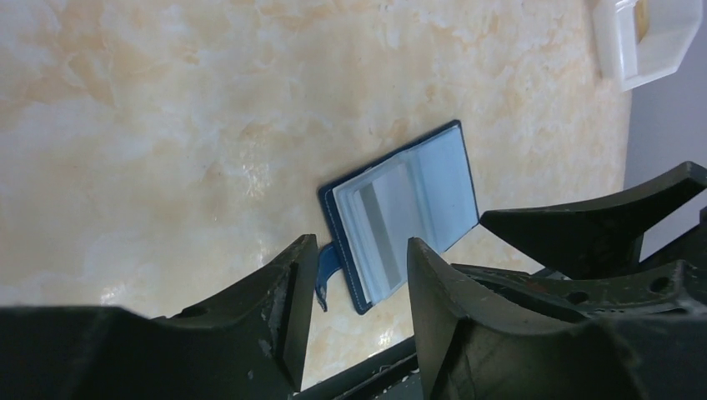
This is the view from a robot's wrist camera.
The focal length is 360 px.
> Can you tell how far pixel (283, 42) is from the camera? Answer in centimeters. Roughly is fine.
21 cm
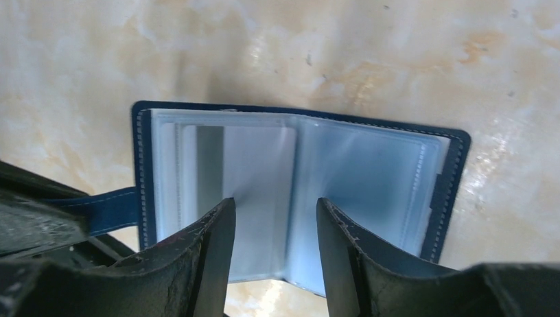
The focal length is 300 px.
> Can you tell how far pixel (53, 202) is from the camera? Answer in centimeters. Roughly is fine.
12 cm
